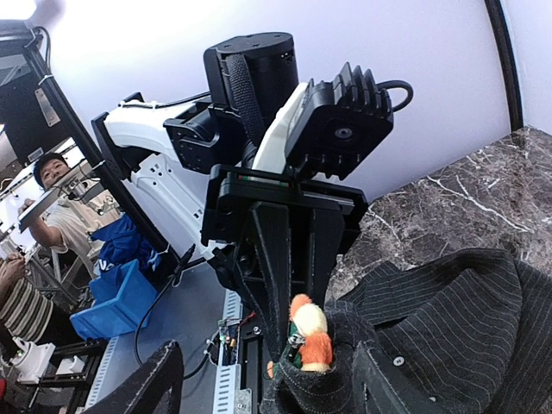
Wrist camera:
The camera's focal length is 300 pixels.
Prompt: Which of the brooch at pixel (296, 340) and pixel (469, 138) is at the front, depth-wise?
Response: The brooch at pixel (296, 340)

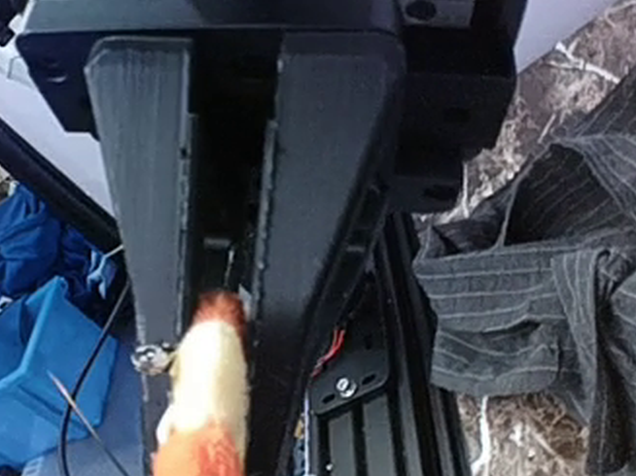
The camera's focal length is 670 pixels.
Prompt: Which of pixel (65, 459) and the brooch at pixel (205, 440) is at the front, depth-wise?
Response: The brooch at pixel (205, 440)

